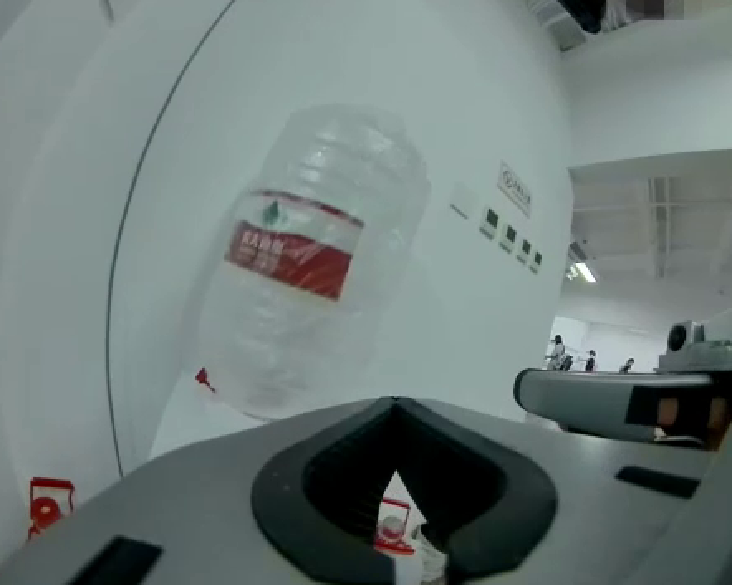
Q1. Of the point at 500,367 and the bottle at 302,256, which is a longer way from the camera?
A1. the point at 500,367

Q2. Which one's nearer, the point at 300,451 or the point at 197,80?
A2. Closer: the point at 300,451

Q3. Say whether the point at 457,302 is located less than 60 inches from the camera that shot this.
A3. yes

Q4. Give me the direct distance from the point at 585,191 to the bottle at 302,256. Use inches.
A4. Roughly 144.5 inches.

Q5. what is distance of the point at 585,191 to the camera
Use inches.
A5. Roughly 90.5 inches.

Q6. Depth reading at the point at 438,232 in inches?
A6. Roughly 26.1 inches.

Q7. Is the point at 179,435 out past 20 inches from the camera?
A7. no

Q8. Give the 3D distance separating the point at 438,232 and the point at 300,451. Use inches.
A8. It's about 26.4 inches.

